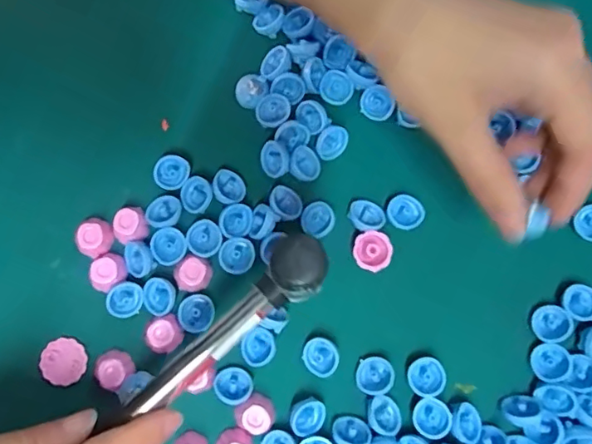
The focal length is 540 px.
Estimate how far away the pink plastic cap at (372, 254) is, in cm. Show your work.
Endpoints: (372, 230), (372, 272)
Actual size: about 2.3 cm
Size in pixels = 272 - 230 = 42 px
Distance from the camera = focal length * actual size / size in pixels = 540 * 2.3 / 42 = 29.6 cm
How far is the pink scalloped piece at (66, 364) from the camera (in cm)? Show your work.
Endpoints: (63, 336), (63, 387)
Actual size: about 2.6 cm
Size in pixels = 387 - 336 = 51 px
Distance from the camera = focal length * actual size / size in pixels = 540 * 2.6 / 51 = 27.5 cm
